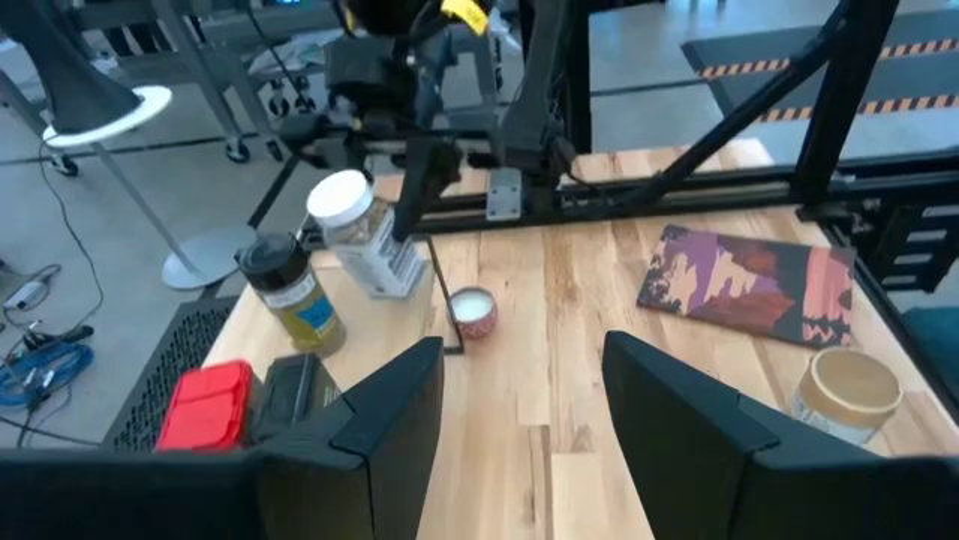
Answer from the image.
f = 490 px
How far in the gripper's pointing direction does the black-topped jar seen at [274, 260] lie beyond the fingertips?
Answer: Around 23.2 cm
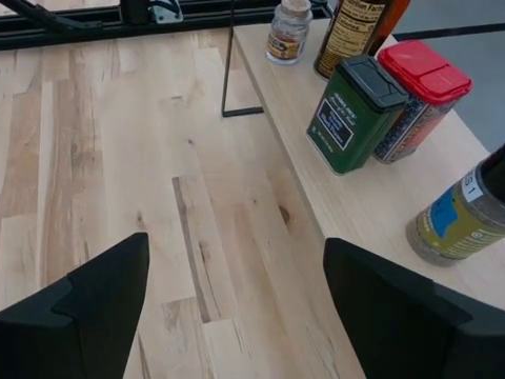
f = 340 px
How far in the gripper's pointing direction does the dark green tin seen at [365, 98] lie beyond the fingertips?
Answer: Around 16.1 cm
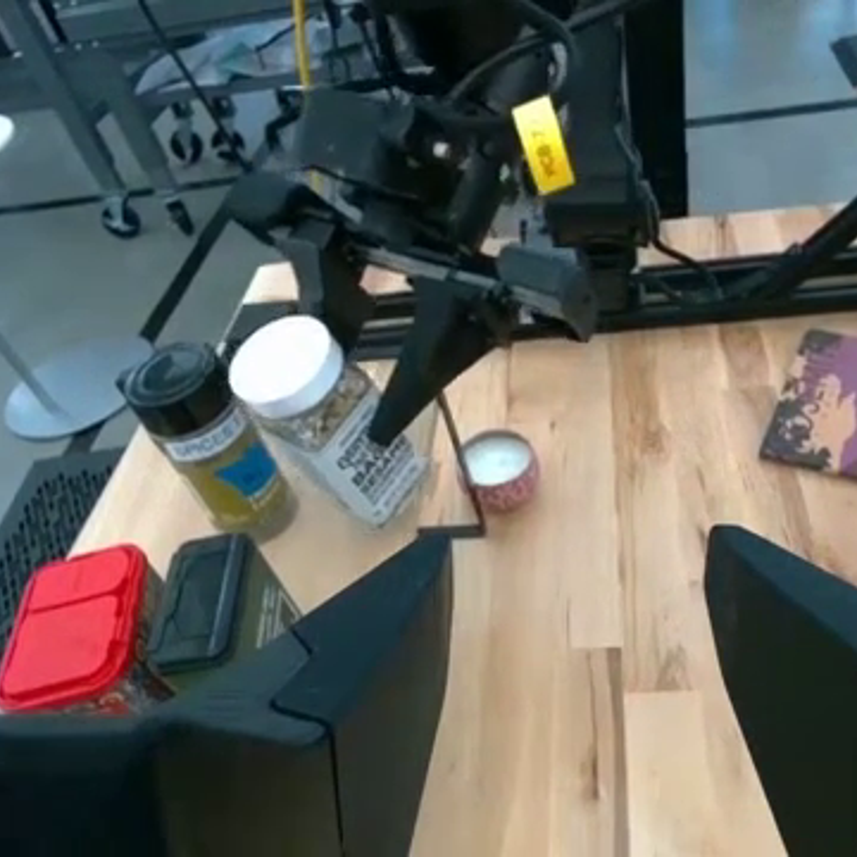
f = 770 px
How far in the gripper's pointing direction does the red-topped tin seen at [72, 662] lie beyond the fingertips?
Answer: Around 13.3 cm
